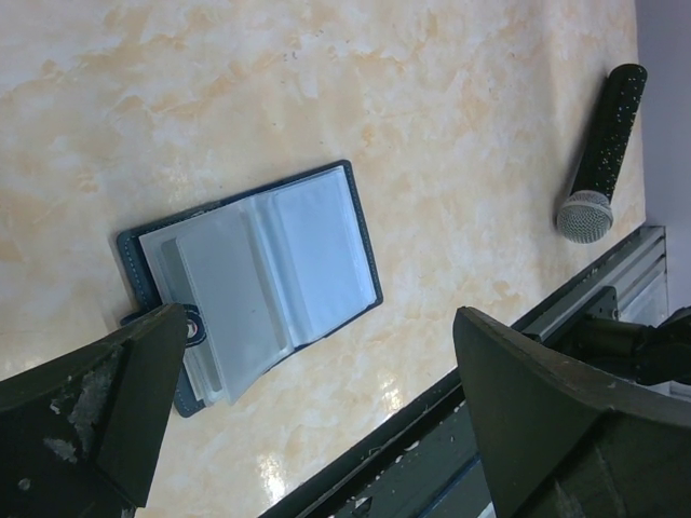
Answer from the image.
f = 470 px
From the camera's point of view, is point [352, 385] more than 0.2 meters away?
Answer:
yep
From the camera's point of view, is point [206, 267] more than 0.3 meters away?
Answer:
nope
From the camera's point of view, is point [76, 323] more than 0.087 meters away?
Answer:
yep
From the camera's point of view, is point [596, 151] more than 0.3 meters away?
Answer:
yep
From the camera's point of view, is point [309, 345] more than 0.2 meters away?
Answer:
yep
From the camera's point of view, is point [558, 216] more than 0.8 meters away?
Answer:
nope
